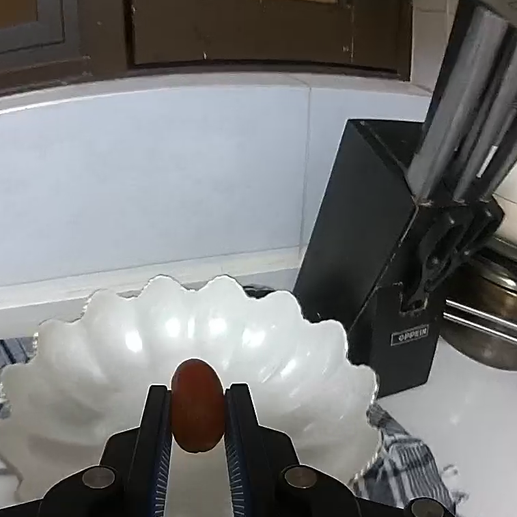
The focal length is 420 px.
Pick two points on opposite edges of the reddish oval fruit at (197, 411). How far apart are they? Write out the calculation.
Actual size ≈ 2.9 cm
Opposite edges: (197, 359), (197, 453)
Apparent size = 453 - 359 = 94 px
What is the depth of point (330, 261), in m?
0.368
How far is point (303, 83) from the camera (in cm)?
39.3
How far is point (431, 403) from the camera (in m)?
0.343
